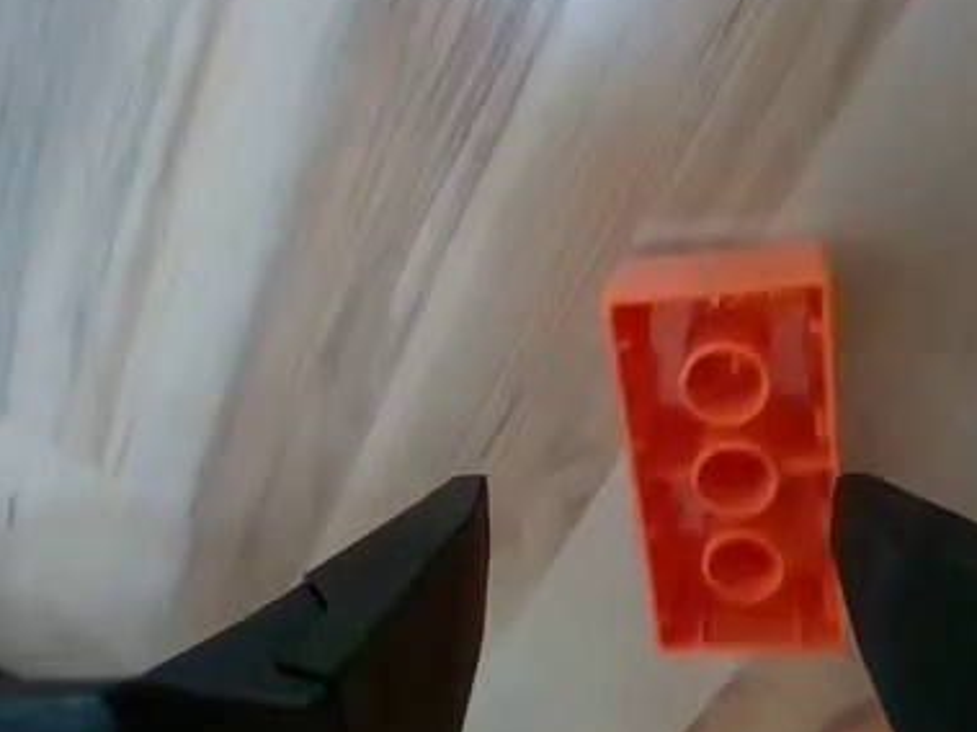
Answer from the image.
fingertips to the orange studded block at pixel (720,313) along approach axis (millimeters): 18
